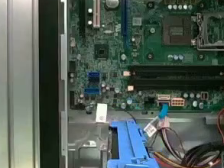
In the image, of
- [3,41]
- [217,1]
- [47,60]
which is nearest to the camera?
[47,60]

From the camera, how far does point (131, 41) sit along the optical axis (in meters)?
0.440

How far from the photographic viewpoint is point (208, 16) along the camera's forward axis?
0.430 m

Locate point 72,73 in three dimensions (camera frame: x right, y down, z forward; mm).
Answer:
(-57, -15, 437)

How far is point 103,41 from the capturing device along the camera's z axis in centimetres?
44.2

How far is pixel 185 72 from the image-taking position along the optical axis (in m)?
0.439

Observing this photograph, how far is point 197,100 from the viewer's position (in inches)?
17.48

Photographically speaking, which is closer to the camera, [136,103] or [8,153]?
[136,103]

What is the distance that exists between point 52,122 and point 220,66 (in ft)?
0.869

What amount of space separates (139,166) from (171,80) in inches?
12.37

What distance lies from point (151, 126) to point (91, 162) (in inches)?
4.33

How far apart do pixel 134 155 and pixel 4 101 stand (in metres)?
0.358

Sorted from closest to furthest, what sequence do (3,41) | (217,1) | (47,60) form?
(47,60), (217,1), (3,41)

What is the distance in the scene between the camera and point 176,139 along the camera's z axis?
45.9 centimetres

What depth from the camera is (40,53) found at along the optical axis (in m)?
0.291

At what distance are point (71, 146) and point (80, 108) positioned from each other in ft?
0.444

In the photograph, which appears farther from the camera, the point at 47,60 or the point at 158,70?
the point at 158,70

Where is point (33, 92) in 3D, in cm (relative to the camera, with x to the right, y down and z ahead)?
(-12.1, 1.2, 46.9)

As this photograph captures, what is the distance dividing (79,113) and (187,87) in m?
0.164

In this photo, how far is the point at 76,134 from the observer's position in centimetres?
38.0

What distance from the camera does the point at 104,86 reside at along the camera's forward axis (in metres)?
0.436

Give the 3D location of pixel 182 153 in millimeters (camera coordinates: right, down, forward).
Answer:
(106, 104, 457)
